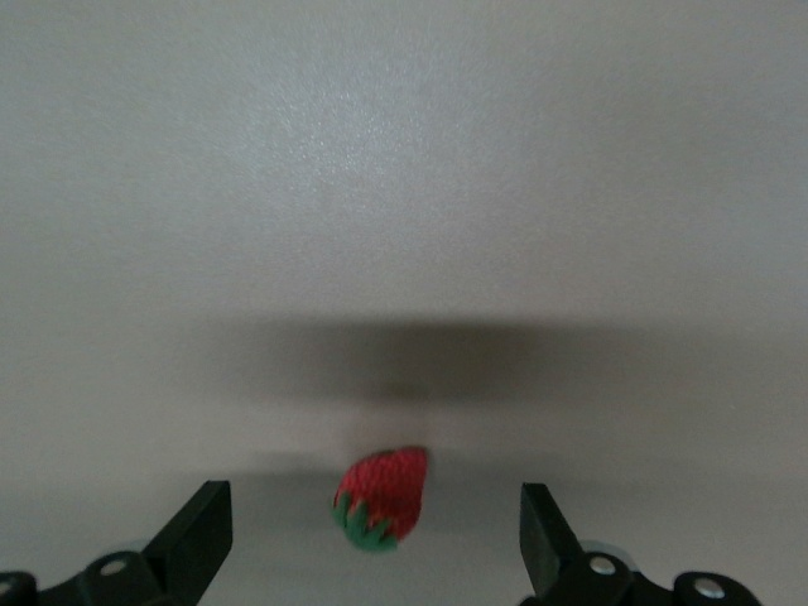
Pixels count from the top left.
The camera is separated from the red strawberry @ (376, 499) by 17 cm.
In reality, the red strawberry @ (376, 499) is 3 cm wide.
